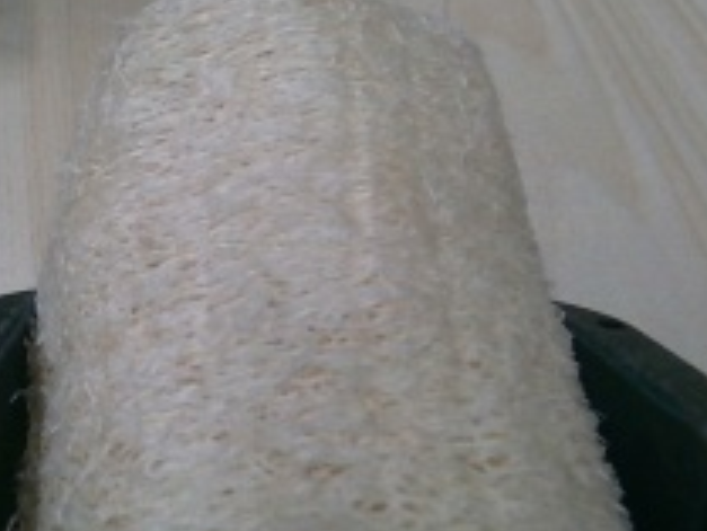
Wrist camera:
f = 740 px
Question: Tell me the distance from the camera to the spot at pixel (299, 431).
Answer: 5.6 centimeters

Question: Can you see a loofah? (Y/N)
Answer: Y

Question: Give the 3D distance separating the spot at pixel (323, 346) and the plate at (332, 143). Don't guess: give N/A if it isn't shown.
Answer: N/A

